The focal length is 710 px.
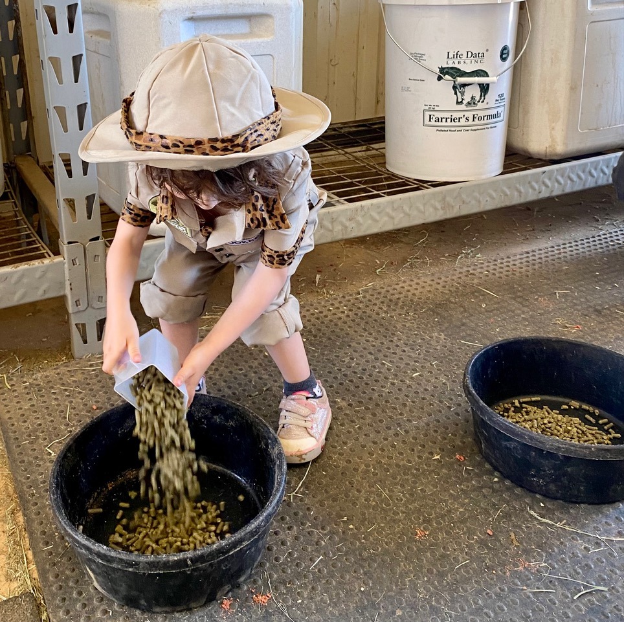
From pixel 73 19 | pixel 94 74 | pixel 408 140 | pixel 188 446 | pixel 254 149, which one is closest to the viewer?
pixel 254 149

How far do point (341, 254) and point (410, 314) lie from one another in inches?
17.7

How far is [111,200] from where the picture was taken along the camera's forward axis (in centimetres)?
167

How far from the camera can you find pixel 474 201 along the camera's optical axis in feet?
6.19

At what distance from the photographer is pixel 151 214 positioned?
1.09 meters

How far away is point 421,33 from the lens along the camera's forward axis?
175cm

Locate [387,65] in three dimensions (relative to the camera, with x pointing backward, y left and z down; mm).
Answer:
(-1920, -203, -661)

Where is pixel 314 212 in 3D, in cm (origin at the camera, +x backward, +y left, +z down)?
(-117, 0, -16)

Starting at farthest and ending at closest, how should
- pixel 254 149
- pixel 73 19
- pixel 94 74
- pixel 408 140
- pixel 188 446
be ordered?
pixel 408 140 > pixel 94 74 > pixel 73 19 > pixel 188 446 > pixel 254 149

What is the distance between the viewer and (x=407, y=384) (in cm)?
144

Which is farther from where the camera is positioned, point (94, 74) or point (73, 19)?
point (94, 74)

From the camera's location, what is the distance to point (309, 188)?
115 cm

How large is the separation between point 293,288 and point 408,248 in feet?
1.45

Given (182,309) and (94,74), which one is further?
(94,74)

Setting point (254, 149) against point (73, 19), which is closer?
point (254, 149)

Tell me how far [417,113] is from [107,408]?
1.08m

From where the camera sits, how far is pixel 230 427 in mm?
1130

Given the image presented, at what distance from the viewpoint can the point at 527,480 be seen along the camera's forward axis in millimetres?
1145

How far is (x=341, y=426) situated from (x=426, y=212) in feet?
2.38

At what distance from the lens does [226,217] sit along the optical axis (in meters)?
0.99

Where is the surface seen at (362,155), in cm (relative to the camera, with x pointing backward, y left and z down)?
(-215, -15, -47)

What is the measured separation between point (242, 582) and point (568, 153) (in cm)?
155

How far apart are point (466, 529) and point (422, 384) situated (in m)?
0.40
